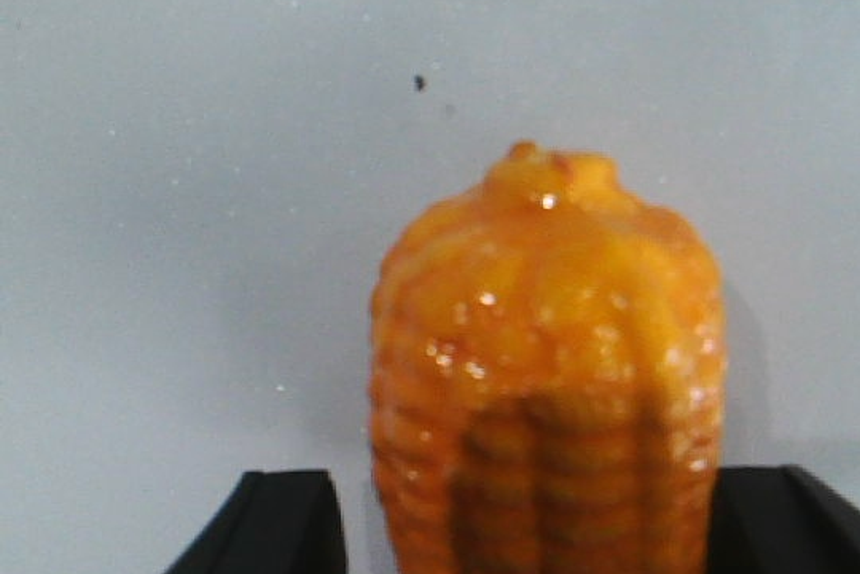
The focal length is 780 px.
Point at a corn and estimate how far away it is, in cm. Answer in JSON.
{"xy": [550, 340], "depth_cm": 8.3}
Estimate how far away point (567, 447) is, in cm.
8.5
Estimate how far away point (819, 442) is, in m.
0.12
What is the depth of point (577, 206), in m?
0.09
